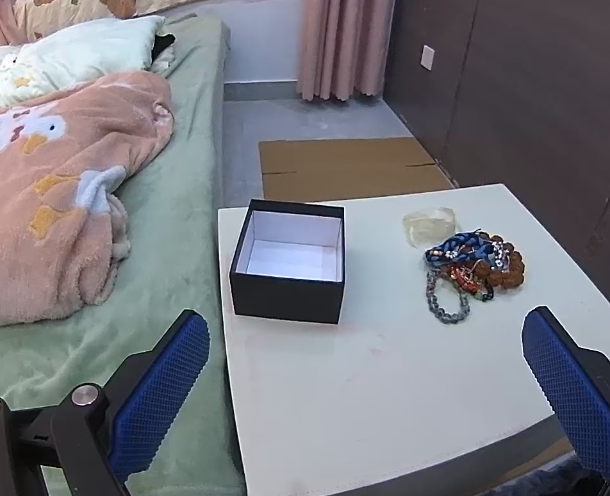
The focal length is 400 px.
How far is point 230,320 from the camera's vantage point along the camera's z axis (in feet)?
1.264

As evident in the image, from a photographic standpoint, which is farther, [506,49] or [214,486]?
[506,49]

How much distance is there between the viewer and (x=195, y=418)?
311 mm

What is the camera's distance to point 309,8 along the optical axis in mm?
1511

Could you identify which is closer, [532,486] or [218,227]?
[218,227]

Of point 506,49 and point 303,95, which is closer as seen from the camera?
point 506,49

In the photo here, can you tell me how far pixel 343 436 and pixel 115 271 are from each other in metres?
0.303

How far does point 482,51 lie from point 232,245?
3.571 ft

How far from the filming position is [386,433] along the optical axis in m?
0.299

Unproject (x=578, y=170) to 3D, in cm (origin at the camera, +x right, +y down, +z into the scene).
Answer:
(65.4, -17.3, 76.7)

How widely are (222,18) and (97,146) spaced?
1.417 meters

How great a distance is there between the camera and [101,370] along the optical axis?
329 mm

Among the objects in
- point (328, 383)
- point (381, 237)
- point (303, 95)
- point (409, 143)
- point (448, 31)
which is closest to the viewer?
point (328, 383)

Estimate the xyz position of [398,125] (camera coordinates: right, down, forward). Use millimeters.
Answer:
(434, -574, 1745)

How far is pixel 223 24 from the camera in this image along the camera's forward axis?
148.6 cm

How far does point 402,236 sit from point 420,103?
127.0 centimetres

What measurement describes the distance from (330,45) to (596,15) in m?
1.231

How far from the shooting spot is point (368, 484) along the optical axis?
0.868 ft

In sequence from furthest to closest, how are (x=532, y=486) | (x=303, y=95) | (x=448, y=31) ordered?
(x=303, y=95), (x=448, y=31), (x=532, y=486)

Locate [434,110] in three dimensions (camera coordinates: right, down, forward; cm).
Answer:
(51.3, -54.8, 144.7)

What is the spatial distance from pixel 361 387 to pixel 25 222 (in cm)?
38.8

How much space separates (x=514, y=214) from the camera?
0.522 metres

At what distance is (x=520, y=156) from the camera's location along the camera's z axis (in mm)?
985
